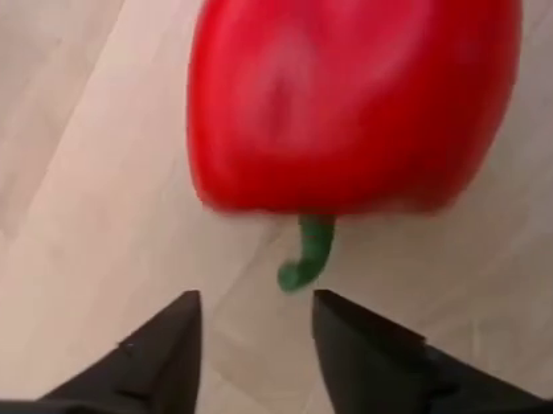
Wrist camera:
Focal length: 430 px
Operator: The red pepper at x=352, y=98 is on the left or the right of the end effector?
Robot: right
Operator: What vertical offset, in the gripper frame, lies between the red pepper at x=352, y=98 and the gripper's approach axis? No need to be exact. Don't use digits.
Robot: two inches up
